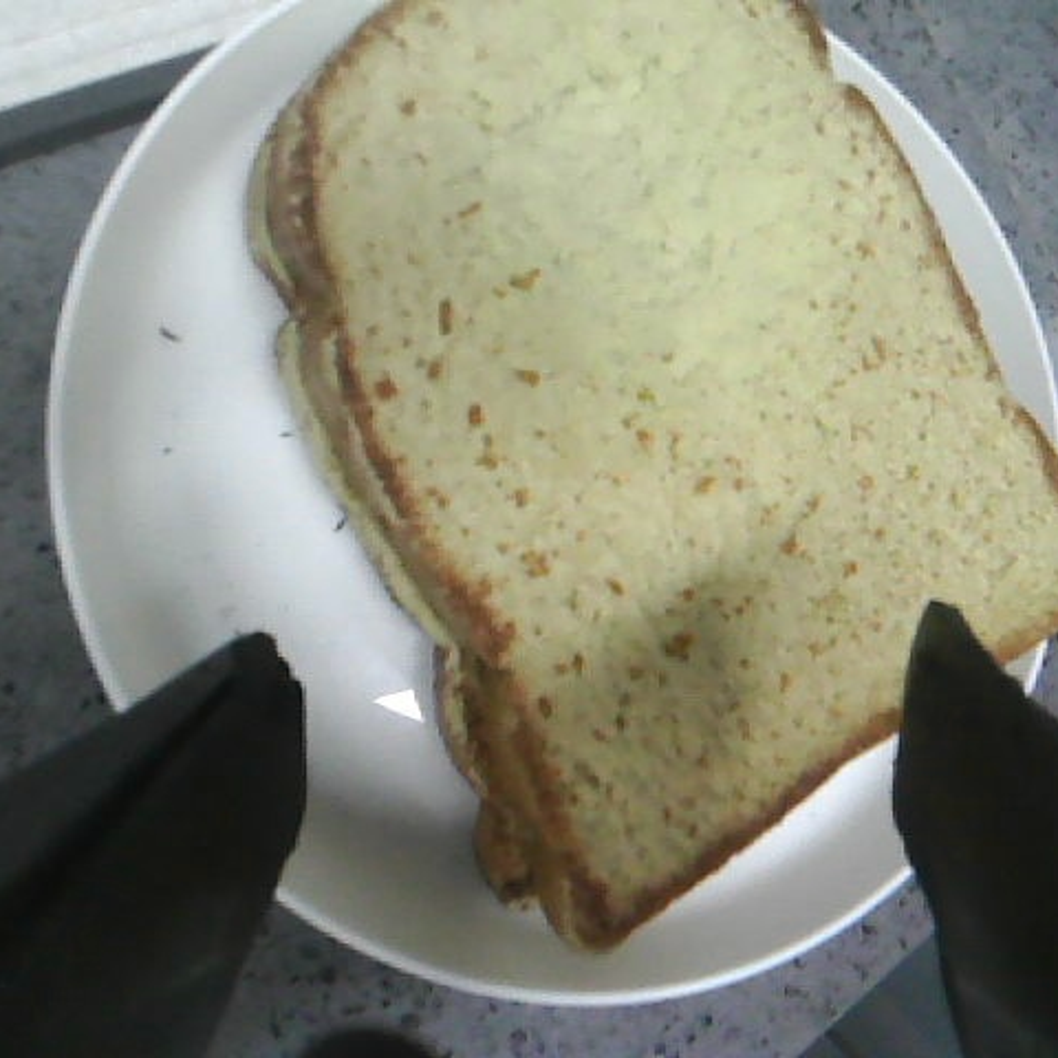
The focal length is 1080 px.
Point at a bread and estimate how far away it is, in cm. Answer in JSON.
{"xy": [662, 417], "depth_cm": 16.7}
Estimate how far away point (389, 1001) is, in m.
0.178
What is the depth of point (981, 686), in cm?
10.1
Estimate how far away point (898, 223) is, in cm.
18.9
